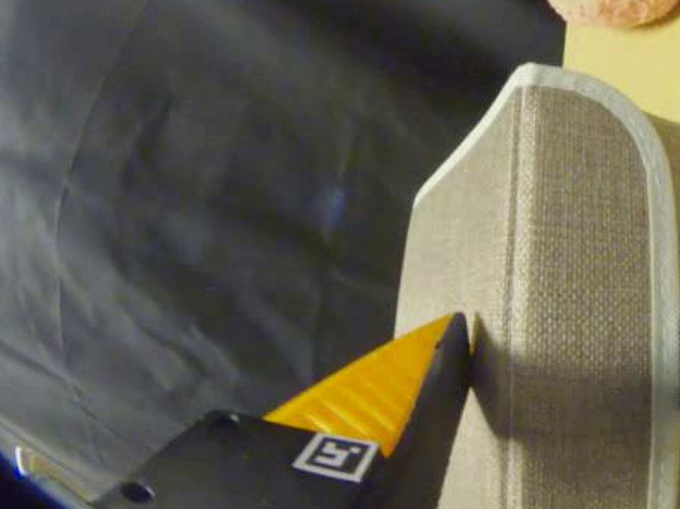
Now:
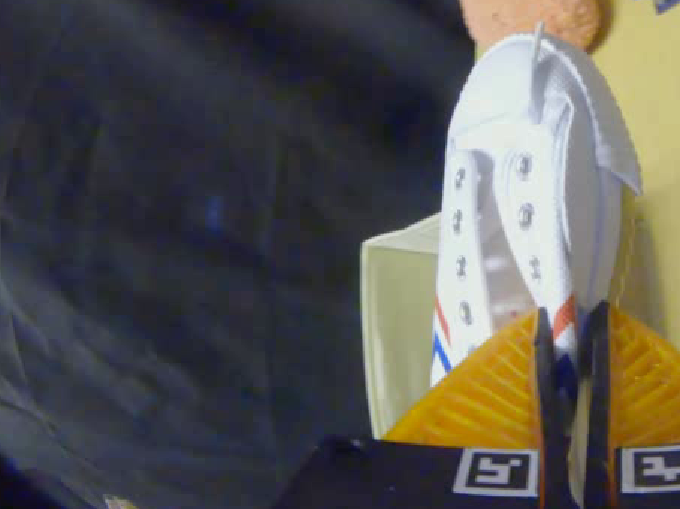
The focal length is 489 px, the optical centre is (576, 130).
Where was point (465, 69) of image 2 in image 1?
[557, 45]
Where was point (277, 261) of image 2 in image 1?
[339, 247]
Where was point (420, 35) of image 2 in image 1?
[509, 11]
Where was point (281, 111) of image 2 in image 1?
[357, 91]
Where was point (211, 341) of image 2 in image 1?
[258, 323]
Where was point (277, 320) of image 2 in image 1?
[333, 308]
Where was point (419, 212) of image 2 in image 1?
hidden
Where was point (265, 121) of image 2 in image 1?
[339, 101]
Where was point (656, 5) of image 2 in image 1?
out of view
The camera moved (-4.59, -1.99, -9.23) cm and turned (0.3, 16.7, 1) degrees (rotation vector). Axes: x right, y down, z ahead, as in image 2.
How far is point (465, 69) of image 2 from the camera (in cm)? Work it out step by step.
Match in image 1: (557, 45)
Lens distortion: too large to triangulate
Estimated depth ≈ 83.8 cm
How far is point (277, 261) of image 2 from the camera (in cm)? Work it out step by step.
Match in image 1: (339, 247)
Lens distortion: too large to triangulate
Estimated depth ≈ 52.4 cm
